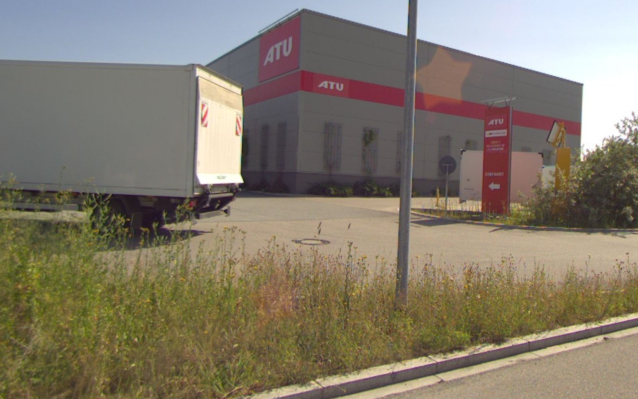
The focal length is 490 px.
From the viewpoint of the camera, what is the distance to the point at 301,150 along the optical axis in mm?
25765

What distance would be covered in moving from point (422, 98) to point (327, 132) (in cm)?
707

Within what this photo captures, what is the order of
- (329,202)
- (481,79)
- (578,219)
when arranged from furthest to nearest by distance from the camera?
(481,79) → (329,202) → (578,219)

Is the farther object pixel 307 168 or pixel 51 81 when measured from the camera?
pixel 307 168

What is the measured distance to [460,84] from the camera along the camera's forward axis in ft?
102

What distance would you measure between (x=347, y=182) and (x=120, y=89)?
1817cm

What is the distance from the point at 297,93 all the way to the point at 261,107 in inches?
189

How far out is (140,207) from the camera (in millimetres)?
9898

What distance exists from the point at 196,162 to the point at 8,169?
11.8ft

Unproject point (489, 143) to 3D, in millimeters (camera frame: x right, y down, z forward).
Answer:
(5754, -1822, 16048)

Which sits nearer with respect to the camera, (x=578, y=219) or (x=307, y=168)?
(x=578, y=219)

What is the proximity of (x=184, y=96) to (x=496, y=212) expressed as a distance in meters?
11.1

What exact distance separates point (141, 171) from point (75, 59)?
7.59 ft

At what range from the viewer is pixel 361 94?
27.4m

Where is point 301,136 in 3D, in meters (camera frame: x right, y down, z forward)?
(-0.84, -3.17, 25.85)

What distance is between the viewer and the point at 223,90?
1021 centimetres

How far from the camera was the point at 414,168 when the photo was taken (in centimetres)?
2948

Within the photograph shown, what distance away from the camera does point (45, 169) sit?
984 centimetres

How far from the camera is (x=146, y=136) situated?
945cm

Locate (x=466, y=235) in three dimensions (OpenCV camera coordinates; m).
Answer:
(3.47, 0.81, 11.32)

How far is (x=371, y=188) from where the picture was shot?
26.9 metres

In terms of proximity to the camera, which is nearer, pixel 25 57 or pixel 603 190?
pixel 25 57

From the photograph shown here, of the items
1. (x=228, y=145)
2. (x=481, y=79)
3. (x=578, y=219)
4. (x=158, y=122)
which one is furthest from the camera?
(x=481, y=79)
